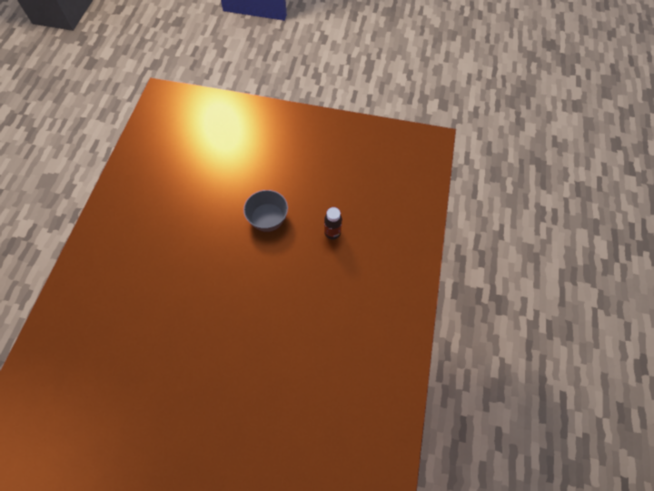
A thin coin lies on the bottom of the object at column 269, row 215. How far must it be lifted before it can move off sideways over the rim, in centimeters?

4.3

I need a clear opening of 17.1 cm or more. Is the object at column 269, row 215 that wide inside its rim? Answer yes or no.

No.

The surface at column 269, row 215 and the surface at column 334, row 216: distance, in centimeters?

19.5

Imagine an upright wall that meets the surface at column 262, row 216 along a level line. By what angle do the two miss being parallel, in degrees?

90

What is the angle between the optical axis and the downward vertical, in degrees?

26

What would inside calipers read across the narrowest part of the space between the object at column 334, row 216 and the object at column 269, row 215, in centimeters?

9.5

